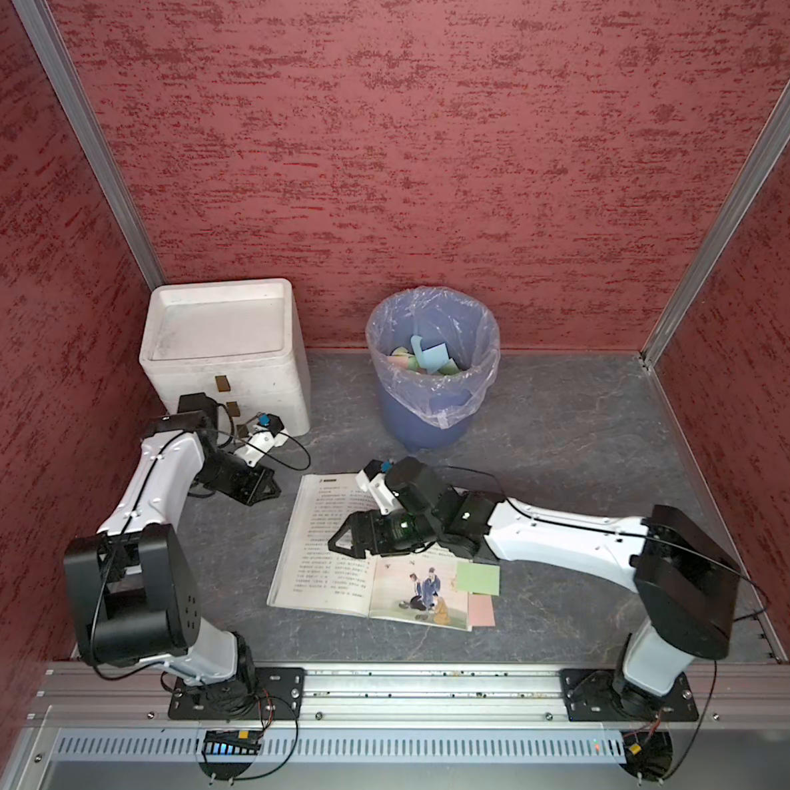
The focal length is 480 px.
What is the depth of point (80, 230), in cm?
84.8
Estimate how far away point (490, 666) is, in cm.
78.9
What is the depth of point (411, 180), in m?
0.916
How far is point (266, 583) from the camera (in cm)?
86.5
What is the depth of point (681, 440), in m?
1.132
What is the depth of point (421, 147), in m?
0.867
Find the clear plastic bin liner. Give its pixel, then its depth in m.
(457, 324), 0.992 m
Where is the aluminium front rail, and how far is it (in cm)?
(329, 693), 76.8 cm
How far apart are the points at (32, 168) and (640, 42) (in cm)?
95.5
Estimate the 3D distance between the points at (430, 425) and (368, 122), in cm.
54.4
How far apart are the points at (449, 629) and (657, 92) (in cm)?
96.6
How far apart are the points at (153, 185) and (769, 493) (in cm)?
129.3
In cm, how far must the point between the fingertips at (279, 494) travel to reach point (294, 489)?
14.0
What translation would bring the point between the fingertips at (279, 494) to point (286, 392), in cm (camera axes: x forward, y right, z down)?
9.1, -0.8, -18.2
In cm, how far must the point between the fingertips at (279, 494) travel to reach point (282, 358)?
24.6
